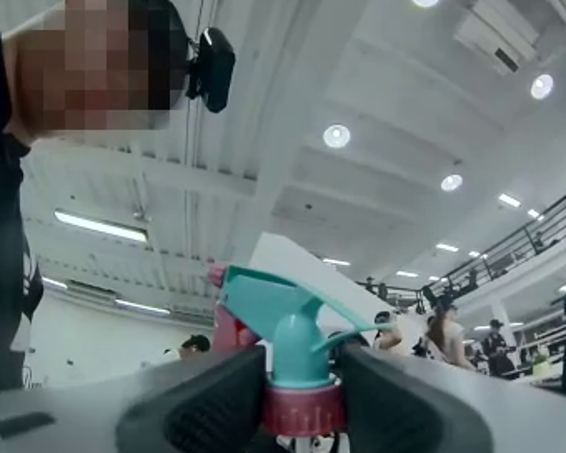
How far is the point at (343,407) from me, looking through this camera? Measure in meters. 0.094
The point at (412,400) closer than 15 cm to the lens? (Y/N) Y.
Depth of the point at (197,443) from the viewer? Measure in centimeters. 6.1
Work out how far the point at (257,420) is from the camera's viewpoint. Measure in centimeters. 9.5
